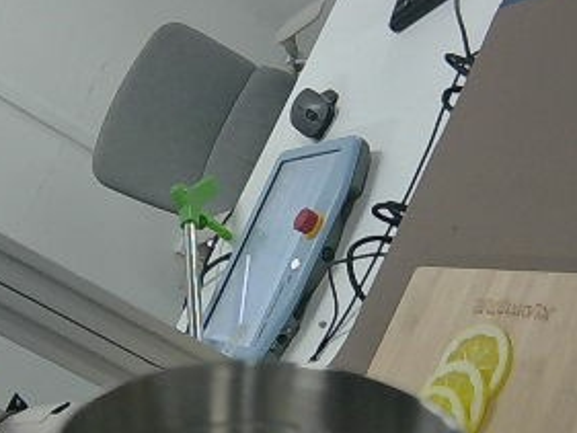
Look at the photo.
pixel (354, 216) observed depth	3.6ft
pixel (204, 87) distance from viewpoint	7.1ft
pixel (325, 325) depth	3.3ft
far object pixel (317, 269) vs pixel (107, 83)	Pixel (107, 83)
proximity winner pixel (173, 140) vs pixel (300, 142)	Pixel (300, 142)
